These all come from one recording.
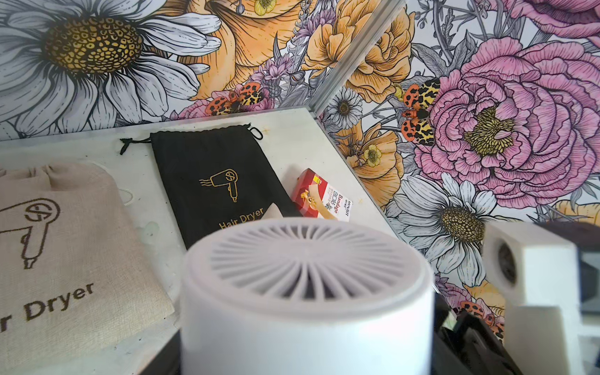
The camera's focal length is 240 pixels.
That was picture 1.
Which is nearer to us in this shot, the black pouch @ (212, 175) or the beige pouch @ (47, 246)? the beige pouch
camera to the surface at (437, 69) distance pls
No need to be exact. 22 inches
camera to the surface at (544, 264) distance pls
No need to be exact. 4 inches
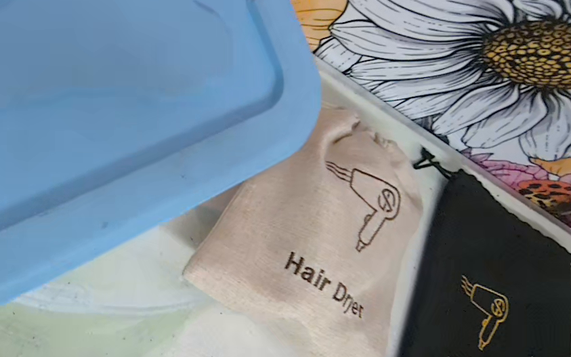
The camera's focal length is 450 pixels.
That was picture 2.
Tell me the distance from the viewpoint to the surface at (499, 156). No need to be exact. 26 inches
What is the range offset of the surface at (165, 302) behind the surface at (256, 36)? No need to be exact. 5 inches
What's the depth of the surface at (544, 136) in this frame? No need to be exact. 24 inches
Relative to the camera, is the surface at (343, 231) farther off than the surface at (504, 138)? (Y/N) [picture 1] N
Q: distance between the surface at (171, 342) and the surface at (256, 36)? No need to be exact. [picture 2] 9 inches
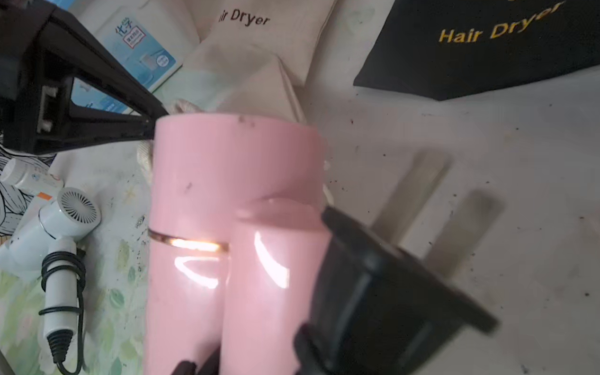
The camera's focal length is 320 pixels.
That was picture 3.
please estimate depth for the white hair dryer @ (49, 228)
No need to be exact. 15 inches
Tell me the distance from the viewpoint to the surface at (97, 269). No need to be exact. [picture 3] 16 inches
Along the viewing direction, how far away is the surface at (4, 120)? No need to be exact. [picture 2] 6 inches
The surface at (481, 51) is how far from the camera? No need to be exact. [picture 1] 20 inches
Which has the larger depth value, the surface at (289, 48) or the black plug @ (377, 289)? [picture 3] the surface at (289, 48)
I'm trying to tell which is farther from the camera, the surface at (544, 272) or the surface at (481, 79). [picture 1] the surface at (481, 79)
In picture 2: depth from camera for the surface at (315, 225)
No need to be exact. 15 inches
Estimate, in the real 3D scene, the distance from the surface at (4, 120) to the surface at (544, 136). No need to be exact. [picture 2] 23 inches
